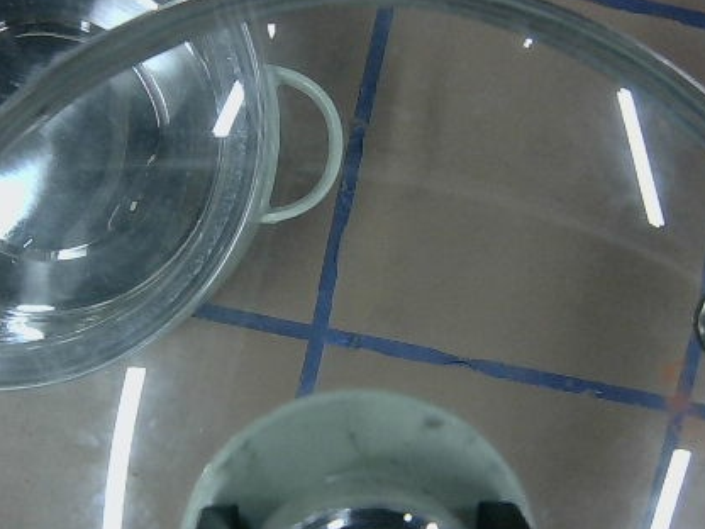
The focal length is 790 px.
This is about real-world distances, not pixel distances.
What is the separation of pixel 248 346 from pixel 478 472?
0.342 m

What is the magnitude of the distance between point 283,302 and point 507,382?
14.9 centimetres

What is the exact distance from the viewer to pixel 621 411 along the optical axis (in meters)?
0.511

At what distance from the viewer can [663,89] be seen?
0.644 feet

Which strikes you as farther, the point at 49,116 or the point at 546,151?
the point at 546,151

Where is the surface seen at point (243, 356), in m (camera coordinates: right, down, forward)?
(-0.067, 0.057, 0.481)

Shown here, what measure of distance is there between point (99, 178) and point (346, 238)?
175 millimetres

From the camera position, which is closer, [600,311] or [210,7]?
[210,7]

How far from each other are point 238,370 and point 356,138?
6.22 inches

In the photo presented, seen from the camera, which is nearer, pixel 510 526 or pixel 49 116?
pixel 510 526

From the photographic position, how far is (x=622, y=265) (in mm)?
498

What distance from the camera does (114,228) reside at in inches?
14.25

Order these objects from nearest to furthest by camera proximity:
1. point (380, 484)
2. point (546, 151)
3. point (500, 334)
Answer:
point (380, 484) < point (546, 151) < point (500, 334)

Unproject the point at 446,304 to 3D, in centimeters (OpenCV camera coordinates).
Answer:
(5.8, 2.5, 49.4)

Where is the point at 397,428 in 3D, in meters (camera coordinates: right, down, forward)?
(0.008, 0.031, 0.149)

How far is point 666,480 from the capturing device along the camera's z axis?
516 millimetres

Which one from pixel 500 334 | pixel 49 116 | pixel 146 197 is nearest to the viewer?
pixel 49 116

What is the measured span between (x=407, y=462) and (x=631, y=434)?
1.340ft

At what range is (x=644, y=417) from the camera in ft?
1.684

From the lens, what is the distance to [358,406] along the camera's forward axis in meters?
0.150

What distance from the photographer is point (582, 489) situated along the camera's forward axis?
1.681 ft

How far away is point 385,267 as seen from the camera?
1.601 ft

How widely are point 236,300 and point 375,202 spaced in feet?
0.342
